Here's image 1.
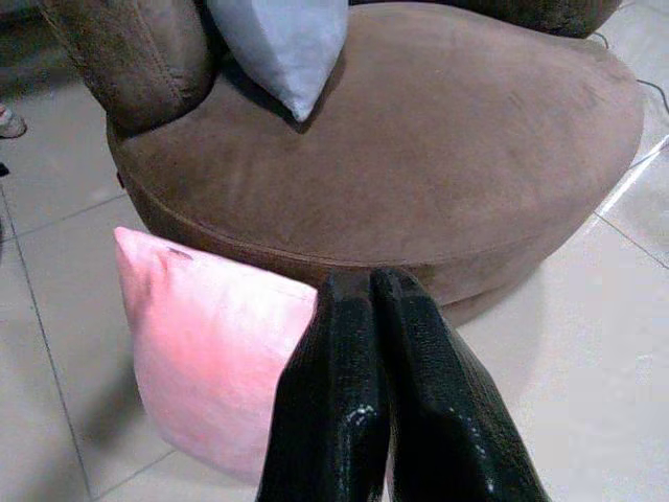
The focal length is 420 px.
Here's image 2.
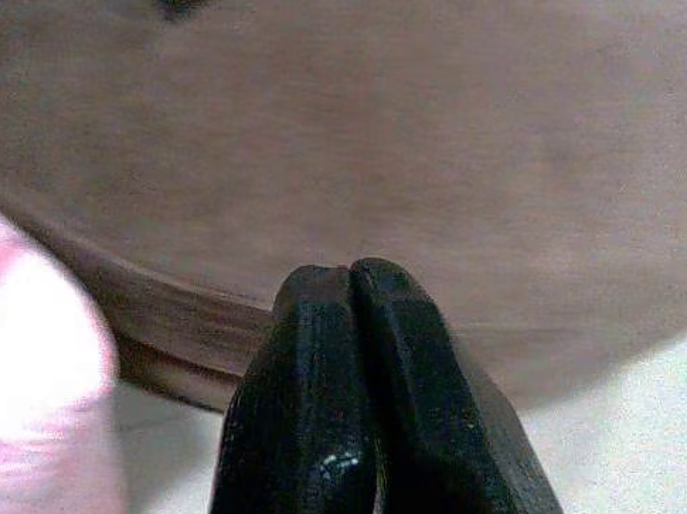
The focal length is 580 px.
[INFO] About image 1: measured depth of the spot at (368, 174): 0.457 m
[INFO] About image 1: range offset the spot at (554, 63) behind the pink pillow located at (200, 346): 0.187 m
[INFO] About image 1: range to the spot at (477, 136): 0.495 m
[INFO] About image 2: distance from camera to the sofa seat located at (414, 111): 0.336 m
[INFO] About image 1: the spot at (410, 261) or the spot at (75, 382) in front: the spot at (410, 261)
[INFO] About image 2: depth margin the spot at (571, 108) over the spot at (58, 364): 0.093 m
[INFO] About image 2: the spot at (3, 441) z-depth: 0.269 m
